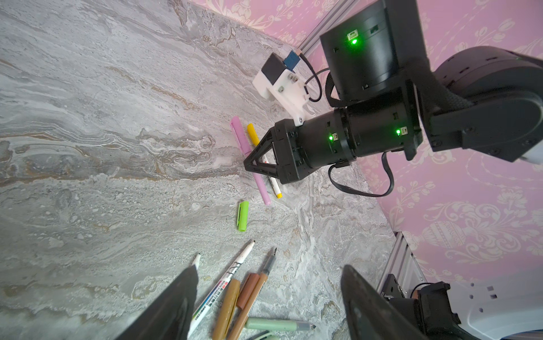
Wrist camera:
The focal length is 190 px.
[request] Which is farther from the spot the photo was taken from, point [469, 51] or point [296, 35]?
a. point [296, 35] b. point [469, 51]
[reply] a. point [296, 35]
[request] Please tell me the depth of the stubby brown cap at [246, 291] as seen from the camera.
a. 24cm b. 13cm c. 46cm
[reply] a. 24cm
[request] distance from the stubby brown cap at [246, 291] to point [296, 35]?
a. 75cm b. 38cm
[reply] a. 75cm
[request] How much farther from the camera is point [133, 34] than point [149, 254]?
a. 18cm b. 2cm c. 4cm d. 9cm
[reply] d. 9cm
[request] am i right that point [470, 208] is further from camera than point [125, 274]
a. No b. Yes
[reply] b. Yes
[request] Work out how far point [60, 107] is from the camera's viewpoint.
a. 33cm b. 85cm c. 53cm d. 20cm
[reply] d. 20cm
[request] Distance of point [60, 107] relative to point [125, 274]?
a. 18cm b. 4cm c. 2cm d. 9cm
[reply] a. 18cm
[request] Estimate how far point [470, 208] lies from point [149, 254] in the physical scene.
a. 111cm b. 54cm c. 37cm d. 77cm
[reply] d. 77cm
